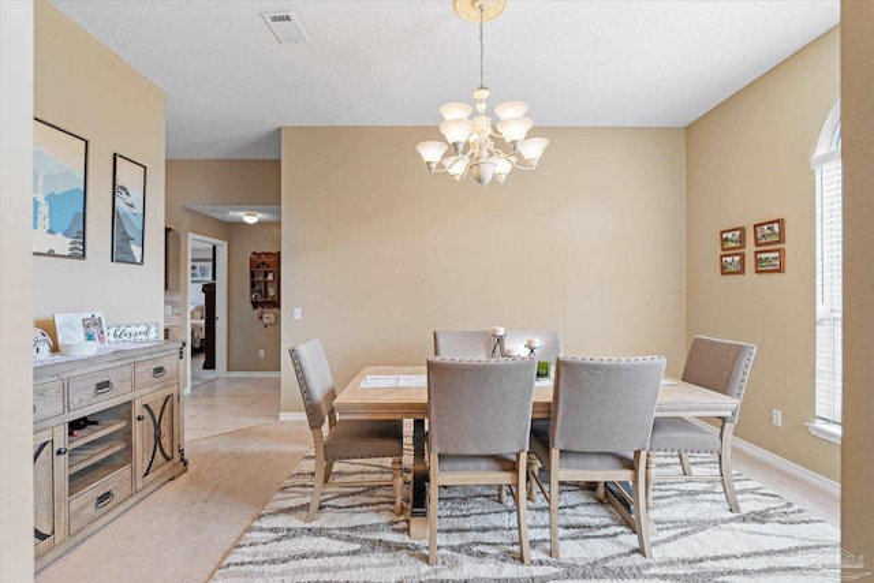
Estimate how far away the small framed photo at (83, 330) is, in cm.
239.5
